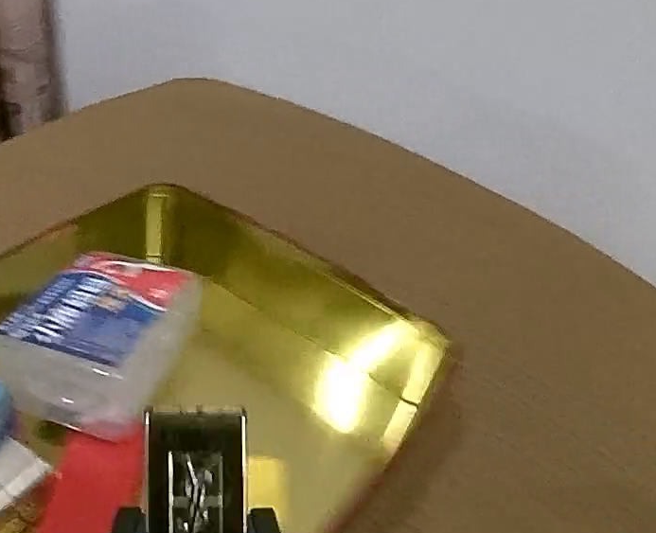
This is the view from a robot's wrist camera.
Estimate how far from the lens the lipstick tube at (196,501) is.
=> 10.2 centimeters
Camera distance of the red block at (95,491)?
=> 19.3 centimeters
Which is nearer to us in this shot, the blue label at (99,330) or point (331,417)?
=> The blue label at (99,330)
